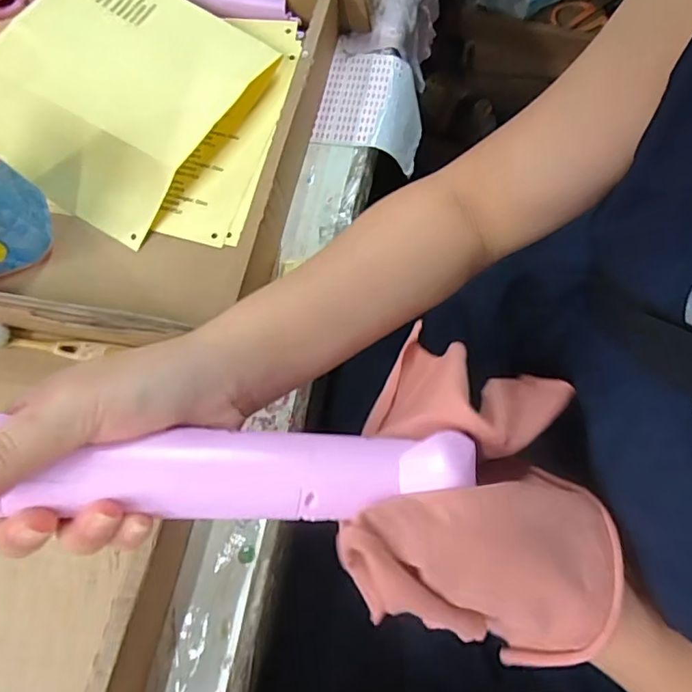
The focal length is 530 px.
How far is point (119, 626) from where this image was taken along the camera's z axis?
322 millimetres

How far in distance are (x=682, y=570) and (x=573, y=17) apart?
889mm

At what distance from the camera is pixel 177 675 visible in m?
0.37

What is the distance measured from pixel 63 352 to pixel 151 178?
0.15 meters

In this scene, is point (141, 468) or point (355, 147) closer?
point (141, 468)

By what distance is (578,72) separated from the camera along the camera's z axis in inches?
10.12

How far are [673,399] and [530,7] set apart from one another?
0.78 m

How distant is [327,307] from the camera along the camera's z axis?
0.29 metres

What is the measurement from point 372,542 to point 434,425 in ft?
0.22

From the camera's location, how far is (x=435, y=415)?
0.28 meters

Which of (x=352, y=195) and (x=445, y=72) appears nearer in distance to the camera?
(x=352, y=195)

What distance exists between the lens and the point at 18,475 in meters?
0.21

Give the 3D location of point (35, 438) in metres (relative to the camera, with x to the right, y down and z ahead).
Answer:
(-0.111, 0.031, 0.216)

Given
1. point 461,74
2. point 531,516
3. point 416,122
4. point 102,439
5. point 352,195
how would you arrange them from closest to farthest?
1. point 102,439
2. point 531,516
3. point 352,195
4. point 416,122
5. point 461,74

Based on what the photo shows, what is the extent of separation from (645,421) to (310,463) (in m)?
0.17

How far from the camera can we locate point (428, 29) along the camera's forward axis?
0.62 m

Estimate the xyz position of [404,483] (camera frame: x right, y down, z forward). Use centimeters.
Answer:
(3.0, 6.1, 25.4)

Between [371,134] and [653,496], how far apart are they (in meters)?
0.36

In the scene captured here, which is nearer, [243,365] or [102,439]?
[102,439]

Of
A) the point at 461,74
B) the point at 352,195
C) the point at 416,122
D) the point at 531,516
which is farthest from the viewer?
the point at 461,74

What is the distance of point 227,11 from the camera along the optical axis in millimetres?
492

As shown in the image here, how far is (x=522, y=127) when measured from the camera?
290 mm

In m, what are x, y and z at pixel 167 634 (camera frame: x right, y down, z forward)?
(-0.106, 0.174, 0.375)
